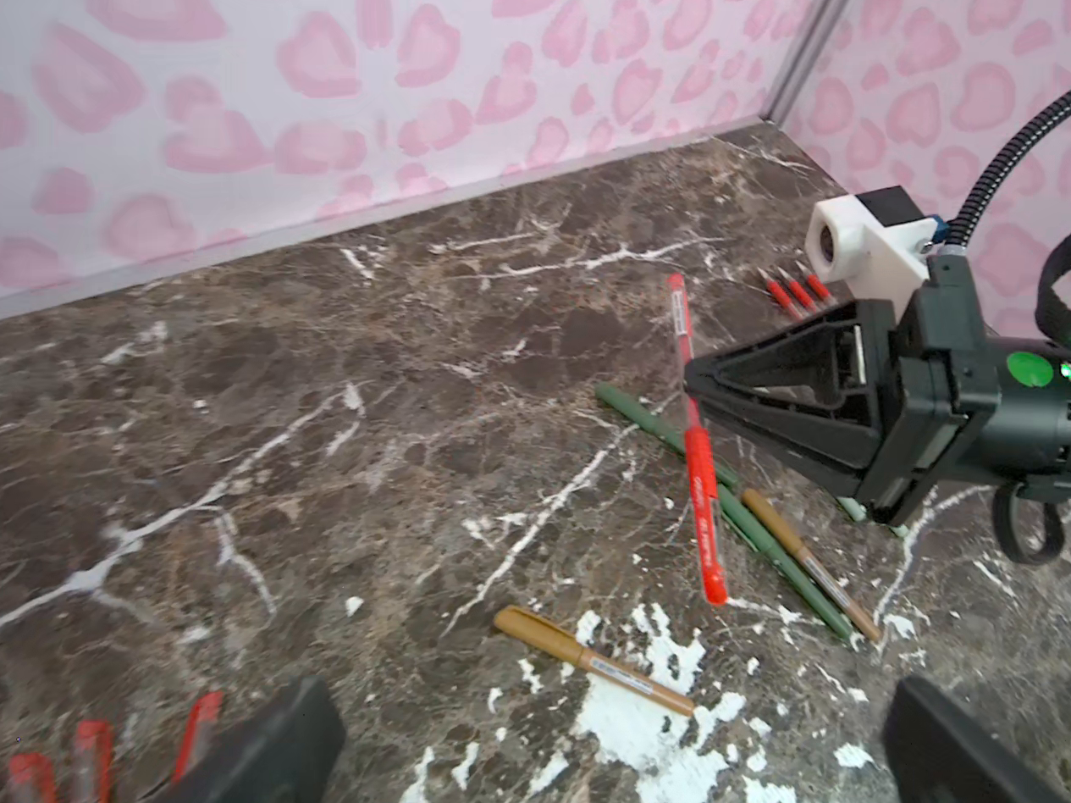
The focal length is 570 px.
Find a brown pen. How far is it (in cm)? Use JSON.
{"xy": [753, 498], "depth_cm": 45.8}
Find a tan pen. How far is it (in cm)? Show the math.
Location: (516, 622)
Endpoints: (499, 612), (693, 709)
Size in pixels = √((693 - 499)² + (709 - 612)²) = 217 px
Actual size ≈ 13.7 cm
Depth = focal length × actual size / size in pixels = 570 × 13.7 / 217 = 36.0 cm
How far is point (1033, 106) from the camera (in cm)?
64.0
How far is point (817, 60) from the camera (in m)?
0.80
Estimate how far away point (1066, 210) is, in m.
0.65
